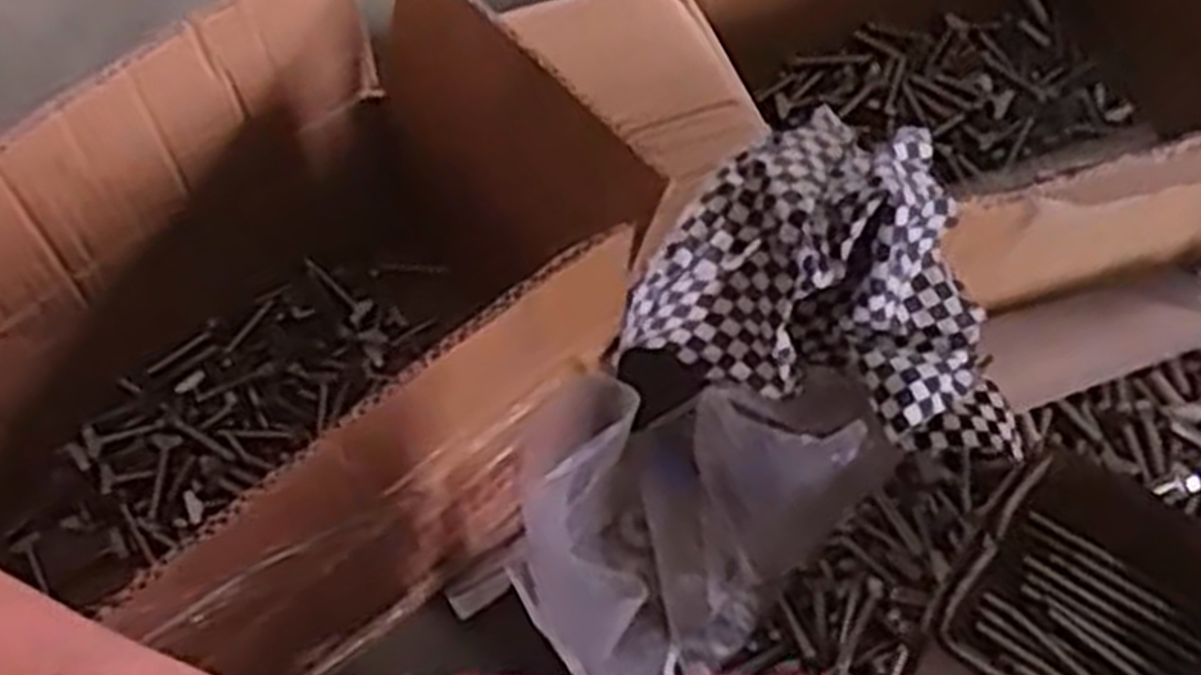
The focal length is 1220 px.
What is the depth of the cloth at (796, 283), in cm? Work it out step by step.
Edge pixels: (624, 314), (985, 314)
Actual span ≈ 19.8 cm
Span in the image = 985 − 624 = 361 px
Distance from the camera = focal length × actual span / span in the image = 1220 × 19.8 / 361 = 66.9 cm
